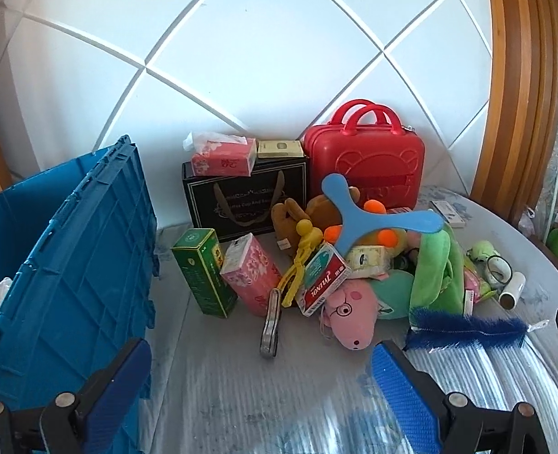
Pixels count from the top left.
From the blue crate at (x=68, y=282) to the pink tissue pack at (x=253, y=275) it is 280 mm.
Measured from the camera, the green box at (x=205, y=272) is 414 mm away.
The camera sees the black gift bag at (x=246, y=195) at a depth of 589 mm.
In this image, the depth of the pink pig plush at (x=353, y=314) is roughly 401 mm.
